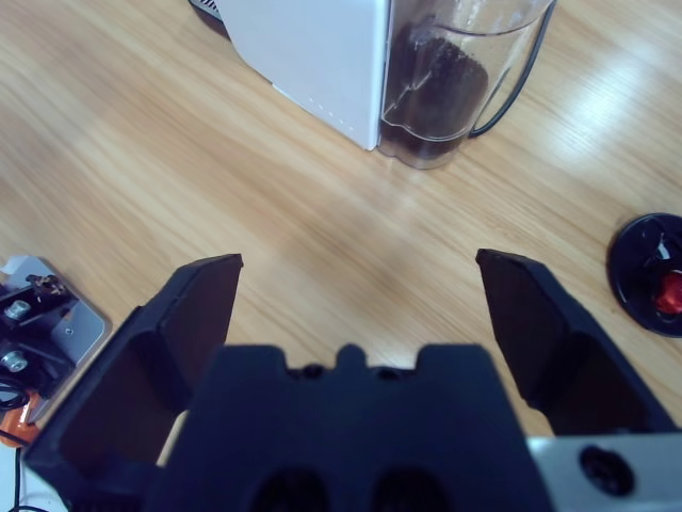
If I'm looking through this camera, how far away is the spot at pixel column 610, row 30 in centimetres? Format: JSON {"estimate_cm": 32.3}
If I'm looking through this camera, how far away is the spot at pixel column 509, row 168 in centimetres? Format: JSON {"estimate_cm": 29.7}
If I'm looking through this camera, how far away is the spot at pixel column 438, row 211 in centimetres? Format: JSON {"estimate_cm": 29.1}
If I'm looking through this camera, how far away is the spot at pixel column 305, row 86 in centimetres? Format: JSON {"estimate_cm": 27.8}
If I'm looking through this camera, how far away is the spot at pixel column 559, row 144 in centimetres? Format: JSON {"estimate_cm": 30.0}
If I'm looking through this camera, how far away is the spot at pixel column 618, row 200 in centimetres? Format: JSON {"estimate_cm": 28.9}
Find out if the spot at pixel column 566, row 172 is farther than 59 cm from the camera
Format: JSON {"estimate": false}
